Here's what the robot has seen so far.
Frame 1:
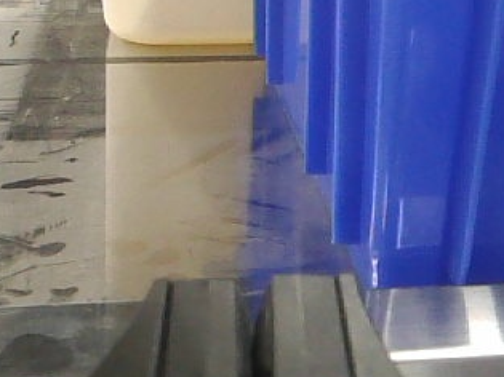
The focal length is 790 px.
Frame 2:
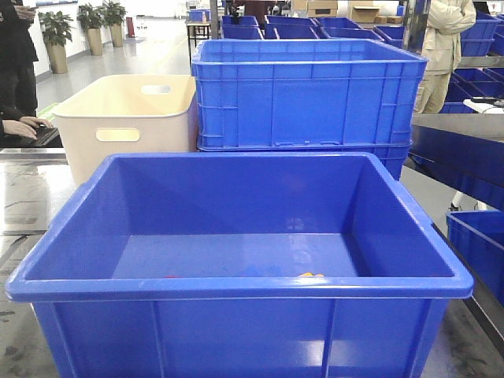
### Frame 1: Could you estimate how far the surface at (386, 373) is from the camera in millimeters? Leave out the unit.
92

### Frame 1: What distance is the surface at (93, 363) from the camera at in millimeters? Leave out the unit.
227

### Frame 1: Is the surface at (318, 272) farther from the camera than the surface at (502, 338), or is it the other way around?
surface at (318, 272)

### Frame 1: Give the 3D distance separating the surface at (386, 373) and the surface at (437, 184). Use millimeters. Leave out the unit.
177

